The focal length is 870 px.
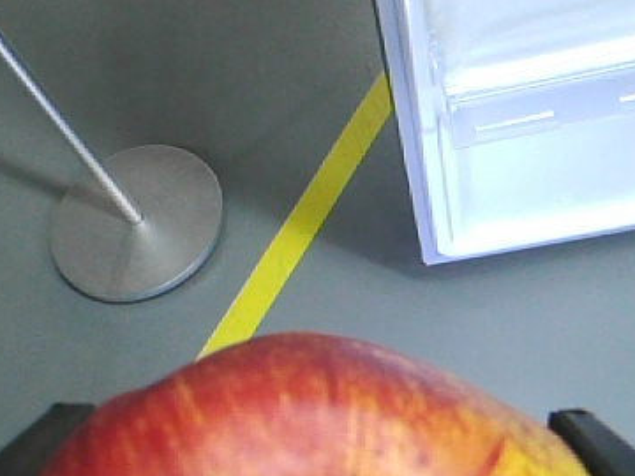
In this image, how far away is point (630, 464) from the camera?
10.2cm

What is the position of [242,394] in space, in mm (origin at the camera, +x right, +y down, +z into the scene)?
(-8, 17, 93)

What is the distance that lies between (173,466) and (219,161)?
135.5 cm

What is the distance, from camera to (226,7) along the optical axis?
1608 millimetres

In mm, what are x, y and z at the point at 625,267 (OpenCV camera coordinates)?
(419, 40, 1185)

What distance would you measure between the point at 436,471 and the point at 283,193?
1284 mm

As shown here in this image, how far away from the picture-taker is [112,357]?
50.23 inches

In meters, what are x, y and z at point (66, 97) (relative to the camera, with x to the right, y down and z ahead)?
(-0.450, -0.252, 1.575)

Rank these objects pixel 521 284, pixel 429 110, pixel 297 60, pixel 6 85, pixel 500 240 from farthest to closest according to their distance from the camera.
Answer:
1. pixel 6 85
2. pixel 297 60
3. pixel 521 284
4. pixel 500 240
5. pixel 429 110

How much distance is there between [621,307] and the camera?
115.7 cm

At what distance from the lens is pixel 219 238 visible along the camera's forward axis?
4.412 ft

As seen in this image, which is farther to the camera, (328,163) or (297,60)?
(297,60)

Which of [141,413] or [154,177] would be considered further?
[154,177]

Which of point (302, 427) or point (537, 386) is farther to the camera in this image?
point (537, 386)

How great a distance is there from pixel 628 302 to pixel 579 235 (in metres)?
0.126

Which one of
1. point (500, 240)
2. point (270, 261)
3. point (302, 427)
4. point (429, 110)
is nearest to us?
point (302, 427)

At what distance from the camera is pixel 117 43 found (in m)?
1.620

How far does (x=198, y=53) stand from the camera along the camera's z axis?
5.132ft

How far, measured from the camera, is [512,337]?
45.92 inches

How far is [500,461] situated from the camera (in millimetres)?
92

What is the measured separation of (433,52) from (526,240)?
39.7 centimetres

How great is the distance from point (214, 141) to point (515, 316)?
58.1 centimetres

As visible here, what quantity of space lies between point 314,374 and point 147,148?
1379mm
